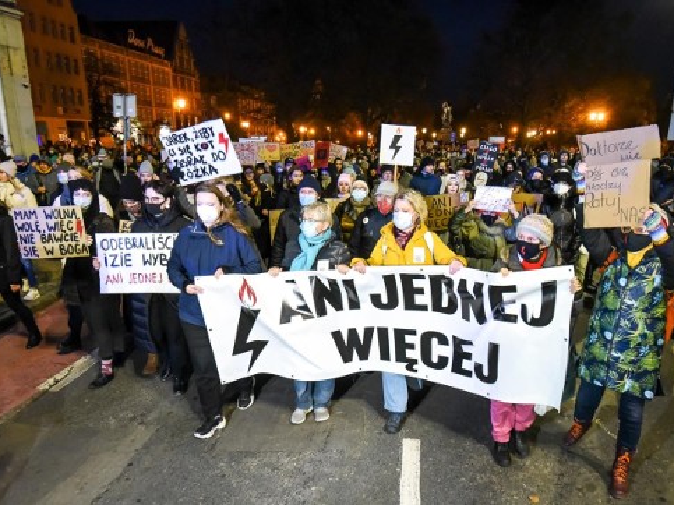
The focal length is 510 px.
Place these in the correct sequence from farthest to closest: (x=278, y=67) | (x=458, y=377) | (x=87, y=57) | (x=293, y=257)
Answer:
(x=87, y=57), (x=278, y=67), (x=293, y=257), (x=458, y=377)

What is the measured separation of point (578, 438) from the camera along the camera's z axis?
3850 millimetres

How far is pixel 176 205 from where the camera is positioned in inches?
196

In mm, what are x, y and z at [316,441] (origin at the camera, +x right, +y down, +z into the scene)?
(-162, 1489, 4052)

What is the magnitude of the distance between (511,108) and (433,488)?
41.9 meters

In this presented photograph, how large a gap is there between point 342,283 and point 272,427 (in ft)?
4.61

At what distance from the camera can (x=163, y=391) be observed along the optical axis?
501cm

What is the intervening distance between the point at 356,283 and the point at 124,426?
2358 mm

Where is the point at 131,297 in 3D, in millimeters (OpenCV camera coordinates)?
(-2058, 456, 5287)

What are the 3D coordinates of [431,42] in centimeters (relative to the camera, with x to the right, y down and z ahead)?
(752, -1661, 4012)

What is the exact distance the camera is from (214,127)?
17.6 feet

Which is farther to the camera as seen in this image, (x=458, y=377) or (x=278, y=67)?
(x=278, y=67)

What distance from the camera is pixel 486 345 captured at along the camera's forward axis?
356 centimetres

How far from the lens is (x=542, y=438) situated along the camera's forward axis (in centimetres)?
396

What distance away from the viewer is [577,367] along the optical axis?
3.79 metres

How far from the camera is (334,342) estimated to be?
4024 mm

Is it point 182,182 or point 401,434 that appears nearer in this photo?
point 401,434

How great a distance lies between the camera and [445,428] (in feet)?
13.7

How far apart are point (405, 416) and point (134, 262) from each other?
9.18 feet

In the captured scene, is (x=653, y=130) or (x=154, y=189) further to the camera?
(x=154, y=189)

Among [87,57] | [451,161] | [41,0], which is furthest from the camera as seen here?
[87,57]

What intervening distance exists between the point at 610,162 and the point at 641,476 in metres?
2.20

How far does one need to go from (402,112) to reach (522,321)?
4111cm
